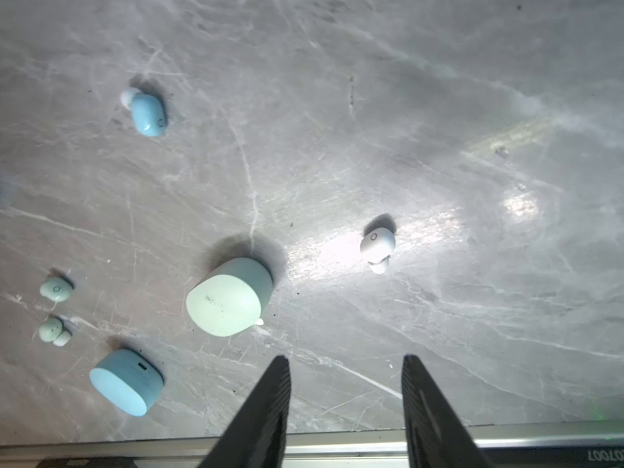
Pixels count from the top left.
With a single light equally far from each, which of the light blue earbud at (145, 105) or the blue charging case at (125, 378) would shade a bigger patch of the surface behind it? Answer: the blue charging case
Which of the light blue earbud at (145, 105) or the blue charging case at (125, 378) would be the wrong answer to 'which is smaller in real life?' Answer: the blue charging case
